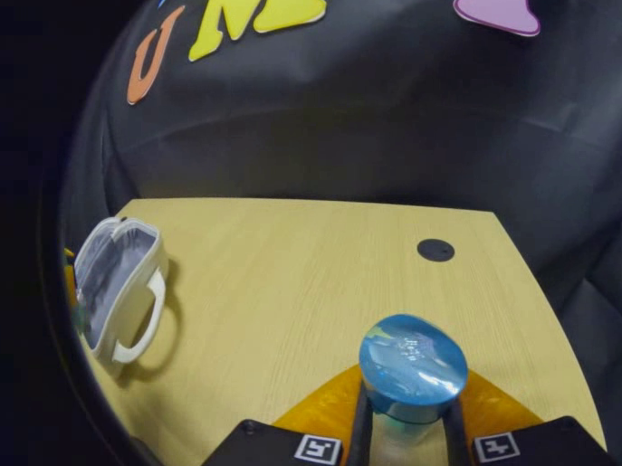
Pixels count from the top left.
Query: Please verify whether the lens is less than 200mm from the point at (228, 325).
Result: No
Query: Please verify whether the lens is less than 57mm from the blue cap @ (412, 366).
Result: No
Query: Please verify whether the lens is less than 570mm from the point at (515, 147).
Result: Yes
